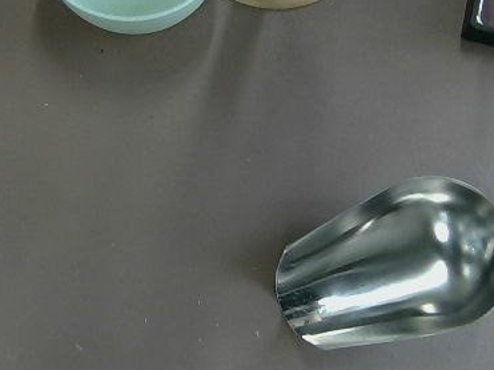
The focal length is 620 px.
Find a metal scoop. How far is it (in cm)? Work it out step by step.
Pixel: (413, 264)
Endpoints: (447, 179), (467, 322)
Size in the image = sqrt((467 - 447)**2 + (322 - 179)**2) = 144 px
Real size ~ 9.1 cm
Depth = focal length * real size / size in the image = 620 * 9.1 / 144 = 39.2 cm
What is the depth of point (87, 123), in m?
0.45
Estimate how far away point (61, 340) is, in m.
0.41
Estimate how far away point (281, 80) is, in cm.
45.7
